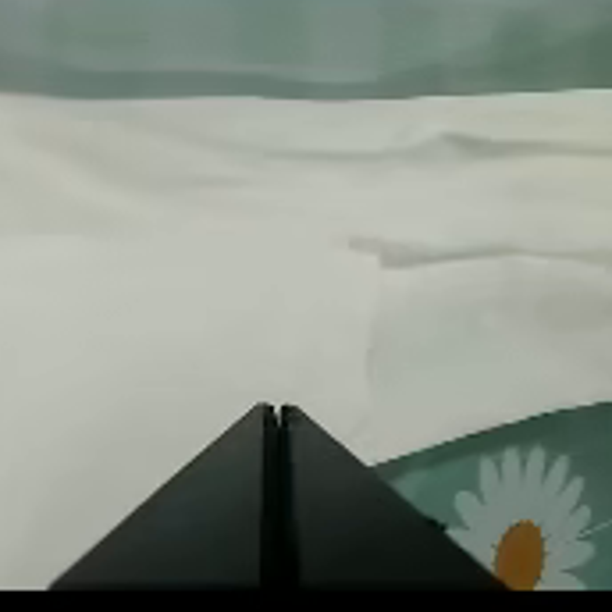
Depth to the point at (1, 197), please. I need it in centimetres. Answer: 29.6
The point at (12, 546) closer than the point at (439, 325)? Yes or no? Answer: Yes
Does the camera see the point at (546, 489) at a greater distance than the point at (151, 51)? Yes or no? Answer: Yes
Under 60 cm from the camera, the point at (23, 169)? Yes or no? Answer: Yes
What is the Euclidean distance between the point at (1, 197) and the point at (12, 546) in centimetres? Answer: 12.1
What distance is the point at (169, 225) from the camera at in centimetres? Answer: 33.2
